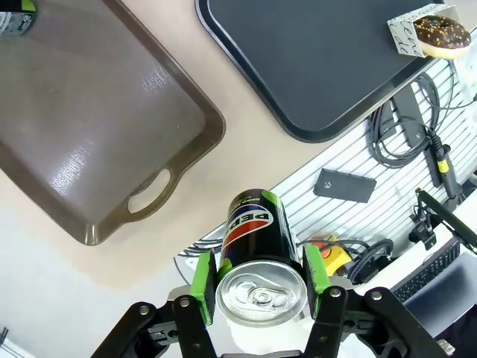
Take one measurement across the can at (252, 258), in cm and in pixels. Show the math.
Actual size ≈ 4.1 cm
Endpoints: (221, 258), (298, 258)
Size in the image = 298 − 221 = 77 px
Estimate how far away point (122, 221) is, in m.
0.35
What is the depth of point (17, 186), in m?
0.32
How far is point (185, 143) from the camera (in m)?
0.33
